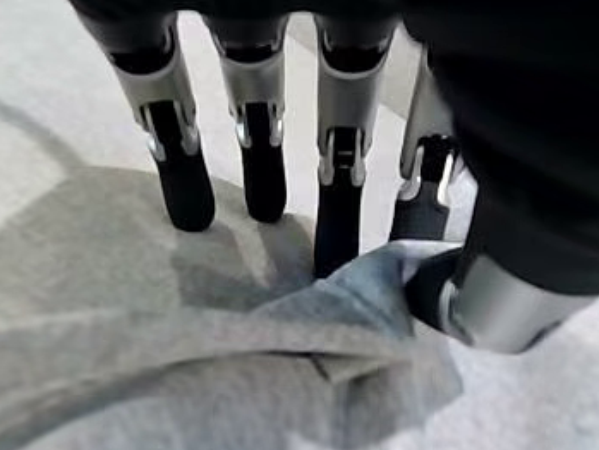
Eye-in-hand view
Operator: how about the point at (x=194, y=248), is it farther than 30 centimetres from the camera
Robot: No.
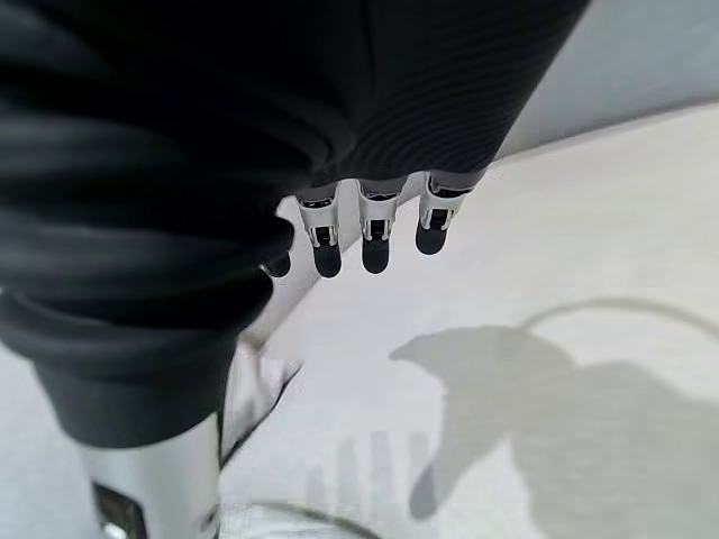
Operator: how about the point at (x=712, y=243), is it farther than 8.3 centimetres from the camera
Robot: Yes.
